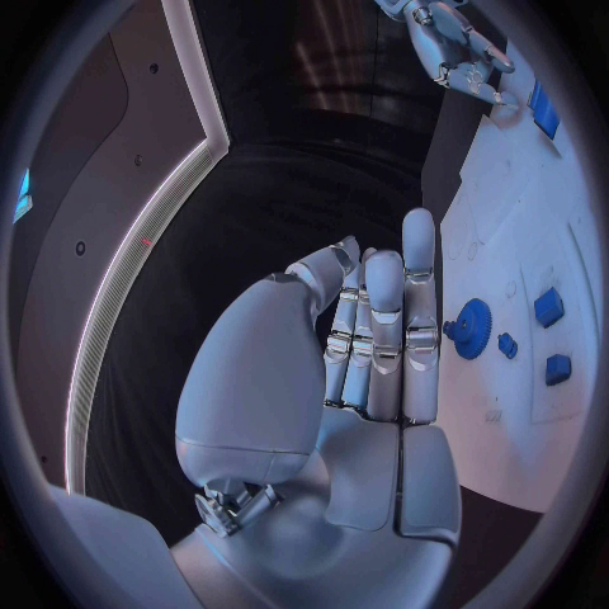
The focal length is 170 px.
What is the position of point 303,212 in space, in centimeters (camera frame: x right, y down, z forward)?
(-1.5, -39.1, 86.8)

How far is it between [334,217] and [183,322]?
0.879 meters

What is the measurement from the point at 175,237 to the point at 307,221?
91.4 centimetres

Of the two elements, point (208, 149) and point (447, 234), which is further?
point (208, 149)

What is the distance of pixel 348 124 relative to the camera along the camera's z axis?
2.839ft

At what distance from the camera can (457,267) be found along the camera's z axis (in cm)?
21.1

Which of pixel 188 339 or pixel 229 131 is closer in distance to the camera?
pixel 188 339

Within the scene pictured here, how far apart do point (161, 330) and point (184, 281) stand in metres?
0.252

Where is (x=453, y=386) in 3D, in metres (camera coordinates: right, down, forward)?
(0.196, 0.088, 0.168)

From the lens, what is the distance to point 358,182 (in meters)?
0.915

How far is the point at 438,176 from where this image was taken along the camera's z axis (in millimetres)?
334

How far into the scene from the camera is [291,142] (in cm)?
113.3

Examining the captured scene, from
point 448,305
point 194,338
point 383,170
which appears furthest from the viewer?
point 383,170

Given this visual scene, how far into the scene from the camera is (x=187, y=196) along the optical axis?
1.119 m

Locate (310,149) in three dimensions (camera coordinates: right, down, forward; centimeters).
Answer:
(2.7, -94.0, 110.0)

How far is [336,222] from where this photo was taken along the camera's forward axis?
824 mm

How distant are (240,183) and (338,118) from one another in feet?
2.477

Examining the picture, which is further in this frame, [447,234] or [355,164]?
[355,164]

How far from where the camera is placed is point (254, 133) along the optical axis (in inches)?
45.99

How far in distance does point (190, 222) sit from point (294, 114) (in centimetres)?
95.9

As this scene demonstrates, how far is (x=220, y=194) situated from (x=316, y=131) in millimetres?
777

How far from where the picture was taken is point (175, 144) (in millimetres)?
957

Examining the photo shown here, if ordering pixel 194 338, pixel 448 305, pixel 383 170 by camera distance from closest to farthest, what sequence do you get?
pixel 448 305 < pixel 194 338 < pixel 383 170
